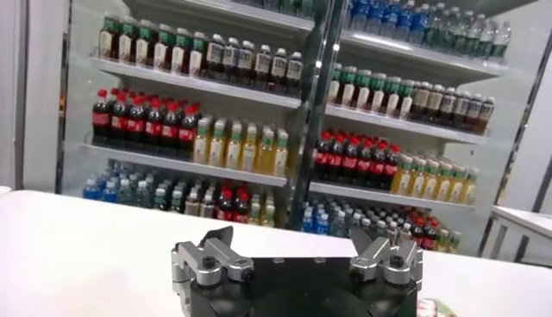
the spot at pixel column 111, row 109 or the spot at pixel column 84, row 273 nearer to camera
A: the spot at pixel column 111, row 109
B: the spot at pixel column 84, row 273
Answer: B
Tell me: the spot at pixel column 1, row 102 or the spot at pixel column 294, row 177, which is nearer the camera?
A: the spot at pixel column 294, row 177
B: the spot at pixel column 1, row 102
Answer: A
Depth reading at the spot at pixel column 479, row 255?
A: 2 feet
B: 5 feet
Answer: B
What's the range from the camera to the spot at pixel column 391, row 174?
A: 5 feet
B: 7 feet
C: 12 feet
D: 3 feet
Answer: A
How much distance separates the camera from the spot at pixel column 158, row 192?
A: 4 feet
B: 9 feet
Answer: A
How long would a straight line from the spot at pixel column 1, row 102 to the spot at pixel column 391, row 174 be?
A: 7 feet
B: 5 feet
Answer: A
